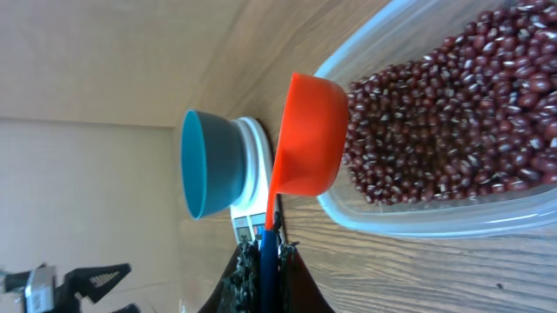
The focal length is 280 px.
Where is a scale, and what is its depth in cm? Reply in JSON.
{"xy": [248, 208], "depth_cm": 44.4}
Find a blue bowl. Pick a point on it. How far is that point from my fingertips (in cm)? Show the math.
Where the fingertips would meet: pixel (275, 258), depth ≈ 9.5 cm
Blue bowl: pixel (211, 151), depth ≈ 36.5 cm
Ahead = object depth - fingertip depth = 36.5 - 9.5 = 27.0 cm
Right of the fingertips ≈ -8.3 cm
Down from the fingertips ≈ -3.9 cm
Distance = √(ahead² + right² + down²) = √(27.0² + (-8.3)² + (-3.9)²) = 28.5 cm
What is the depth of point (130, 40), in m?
0.592
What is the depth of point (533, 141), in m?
0.130
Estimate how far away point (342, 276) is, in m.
0.292
